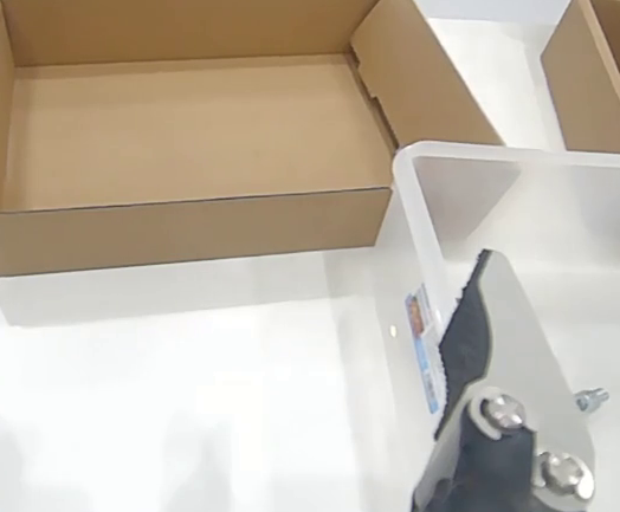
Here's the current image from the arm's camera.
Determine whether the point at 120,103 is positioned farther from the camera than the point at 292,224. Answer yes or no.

yes

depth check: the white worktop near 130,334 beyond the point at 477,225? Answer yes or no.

no

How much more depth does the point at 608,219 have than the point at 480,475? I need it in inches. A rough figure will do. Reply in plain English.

12 inches more distance.

